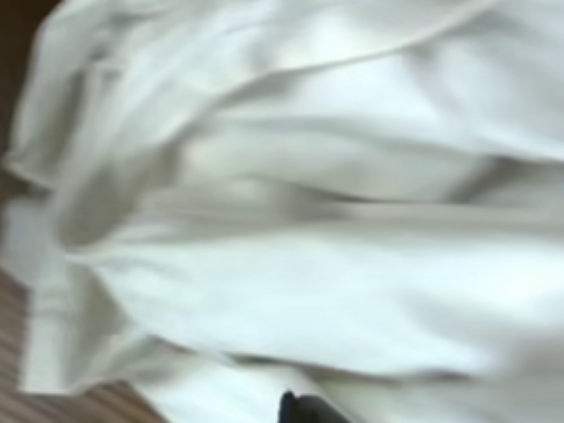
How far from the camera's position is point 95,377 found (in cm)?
18.0

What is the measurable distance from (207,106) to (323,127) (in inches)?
1.22

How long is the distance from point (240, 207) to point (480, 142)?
0.060 meters

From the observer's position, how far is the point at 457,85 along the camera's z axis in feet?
0.577

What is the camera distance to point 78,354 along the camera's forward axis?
0.180 m

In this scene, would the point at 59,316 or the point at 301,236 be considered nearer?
the point at 301,236

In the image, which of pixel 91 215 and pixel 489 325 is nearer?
pixel 489 325

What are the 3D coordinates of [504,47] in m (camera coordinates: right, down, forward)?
(0.051, -0.040, 0.176)

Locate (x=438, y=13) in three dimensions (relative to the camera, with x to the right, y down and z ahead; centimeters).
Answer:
(3.6, -4.7, 17.2)

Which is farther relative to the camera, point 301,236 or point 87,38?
point 87,38

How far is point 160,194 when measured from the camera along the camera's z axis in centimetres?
18.4

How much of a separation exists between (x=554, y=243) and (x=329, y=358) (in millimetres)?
53

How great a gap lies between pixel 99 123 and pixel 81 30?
28mm

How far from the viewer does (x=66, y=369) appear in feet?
0.588

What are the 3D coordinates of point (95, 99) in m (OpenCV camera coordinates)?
(-0.054, -0.032, 0.191)

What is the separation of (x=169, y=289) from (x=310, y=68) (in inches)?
2.59

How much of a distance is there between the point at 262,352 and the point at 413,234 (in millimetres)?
45

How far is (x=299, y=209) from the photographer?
0.584 feet

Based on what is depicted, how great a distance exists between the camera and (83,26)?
0.188 m

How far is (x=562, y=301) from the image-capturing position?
15.6cm

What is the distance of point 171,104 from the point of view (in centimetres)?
18.4
